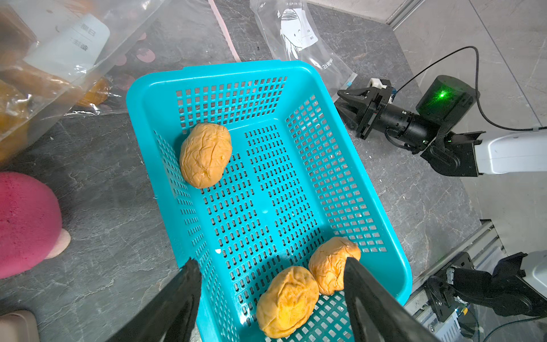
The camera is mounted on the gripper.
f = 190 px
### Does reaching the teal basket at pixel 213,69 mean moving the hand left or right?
I'm going with left.

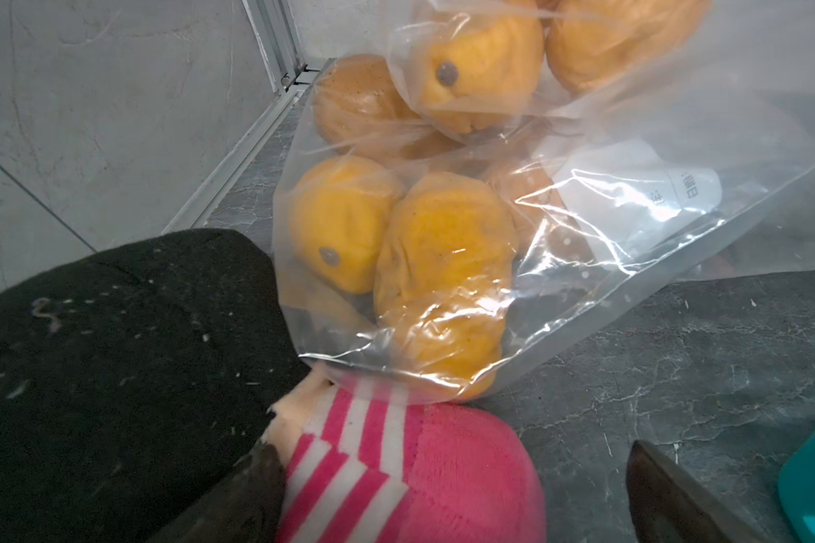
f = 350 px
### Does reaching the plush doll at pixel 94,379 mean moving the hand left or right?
I'm going with left.

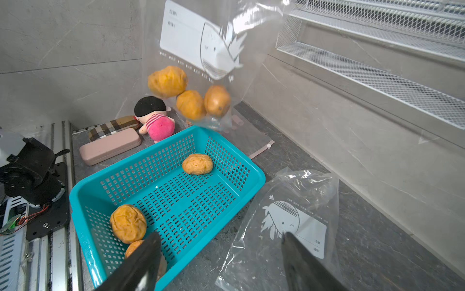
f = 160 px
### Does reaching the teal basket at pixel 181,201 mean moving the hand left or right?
I'm going with left.

